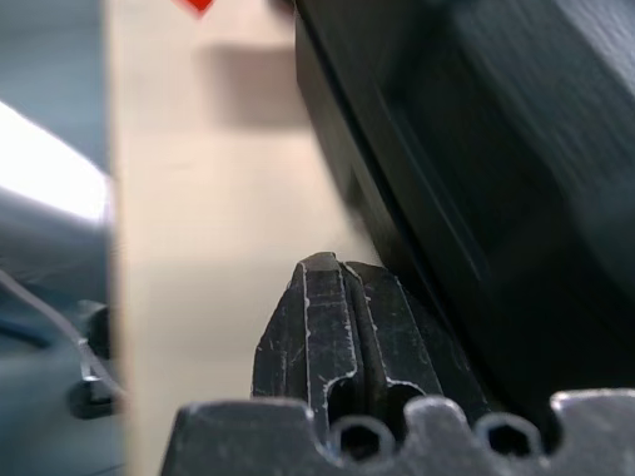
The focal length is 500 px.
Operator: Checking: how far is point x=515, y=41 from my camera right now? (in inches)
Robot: 2.5 inches, roughly.
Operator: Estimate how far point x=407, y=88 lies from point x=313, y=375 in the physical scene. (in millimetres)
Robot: I get 45 millimetres.
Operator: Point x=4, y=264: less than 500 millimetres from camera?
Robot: yes
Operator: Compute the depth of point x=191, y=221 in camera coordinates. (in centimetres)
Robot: Looks like 10.8 centimetres.
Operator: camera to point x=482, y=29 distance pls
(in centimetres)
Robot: I'd say 6.6 centimetres.
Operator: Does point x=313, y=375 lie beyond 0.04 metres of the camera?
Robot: yes
